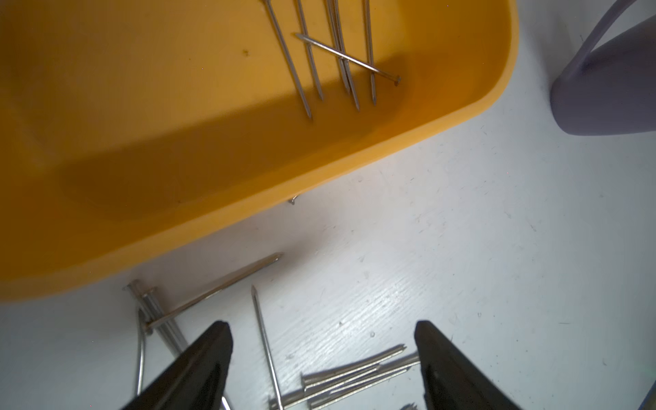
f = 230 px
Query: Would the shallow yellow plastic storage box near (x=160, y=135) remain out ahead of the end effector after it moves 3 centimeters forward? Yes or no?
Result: Yes.
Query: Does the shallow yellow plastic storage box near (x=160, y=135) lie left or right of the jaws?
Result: It's left for the shallow yellow plastic storage box near (x=160, y=135).
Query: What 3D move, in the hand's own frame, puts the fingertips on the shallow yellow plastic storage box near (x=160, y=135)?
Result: The fingertips will meet the shallow yellow plastic storage box near (x=160, y=135) after a gripper-frame move of 8.7 centimeters left, 6.2 centimeters up and 6.1 centimeters forward.
